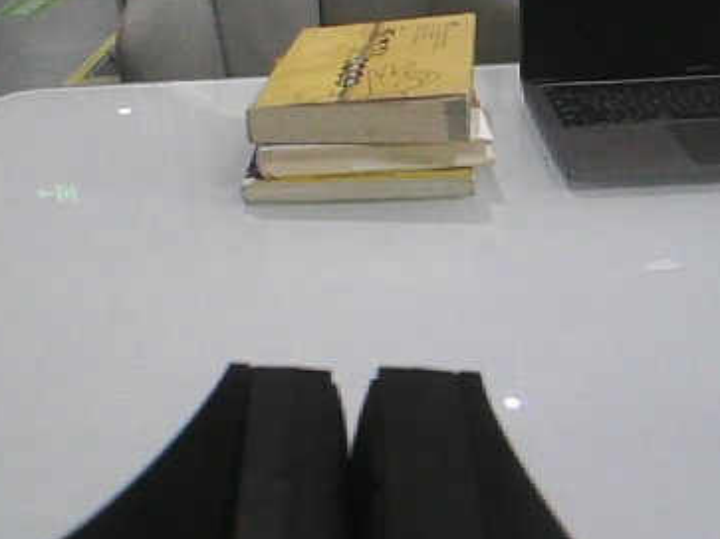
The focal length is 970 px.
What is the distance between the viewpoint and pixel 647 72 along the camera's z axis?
2.620 feet

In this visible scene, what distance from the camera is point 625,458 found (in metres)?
0.395

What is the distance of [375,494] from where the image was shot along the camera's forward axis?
0.291 feet

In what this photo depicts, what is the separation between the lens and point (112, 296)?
0.536m

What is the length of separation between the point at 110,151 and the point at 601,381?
0.440 meters

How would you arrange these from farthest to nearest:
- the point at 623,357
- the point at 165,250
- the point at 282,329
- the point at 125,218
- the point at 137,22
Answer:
1. the point at 137,22
2. the point at 125,218
3. the point at 165,250
4. the point at 282,329
5. the point at 623,357

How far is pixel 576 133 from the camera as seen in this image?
69.4 centimetres

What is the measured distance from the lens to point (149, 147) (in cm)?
73.9

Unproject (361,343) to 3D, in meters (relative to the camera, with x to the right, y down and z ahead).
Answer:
(0.001, 0.036, 0.478)

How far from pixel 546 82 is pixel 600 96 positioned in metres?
0.055

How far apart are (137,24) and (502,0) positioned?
15.70 inches

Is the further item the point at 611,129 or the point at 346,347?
the point at 611,129

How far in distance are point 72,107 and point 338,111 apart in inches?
12.58

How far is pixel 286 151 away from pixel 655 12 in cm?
35.5

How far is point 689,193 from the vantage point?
613 millimetres

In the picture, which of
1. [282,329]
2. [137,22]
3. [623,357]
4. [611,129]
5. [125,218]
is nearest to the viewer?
[623,357]

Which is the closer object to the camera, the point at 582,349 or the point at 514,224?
the point at 582,349

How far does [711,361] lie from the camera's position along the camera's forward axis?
452 mm

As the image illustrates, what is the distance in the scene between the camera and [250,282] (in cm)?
54.1

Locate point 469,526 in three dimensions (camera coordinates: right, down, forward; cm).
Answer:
(0.9, 2.2, 8.5)

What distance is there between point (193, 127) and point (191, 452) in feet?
2.281

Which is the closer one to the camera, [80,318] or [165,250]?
[80,318]

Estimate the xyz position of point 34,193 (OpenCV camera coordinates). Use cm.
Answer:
(-22.4, -5.3, 66.8)
